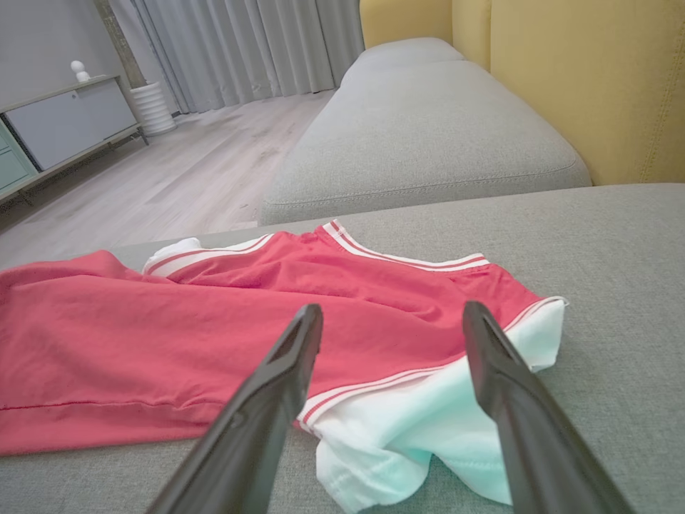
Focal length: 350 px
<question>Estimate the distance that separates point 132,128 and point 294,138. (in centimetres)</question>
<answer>134.7 centimetres.</answer>
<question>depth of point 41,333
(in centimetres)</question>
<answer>26.3 centimetres.</answer>
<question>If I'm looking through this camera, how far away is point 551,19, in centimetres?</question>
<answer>68.6 centimetres.</answer>
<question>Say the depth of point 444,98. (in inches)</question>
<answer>32.1 inches.</answer>
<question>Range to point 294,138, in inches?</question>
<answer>87.5 inches.</answer>
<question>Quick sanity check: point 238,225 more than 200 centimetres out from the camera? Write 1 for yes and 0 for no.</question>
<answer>0</answer>
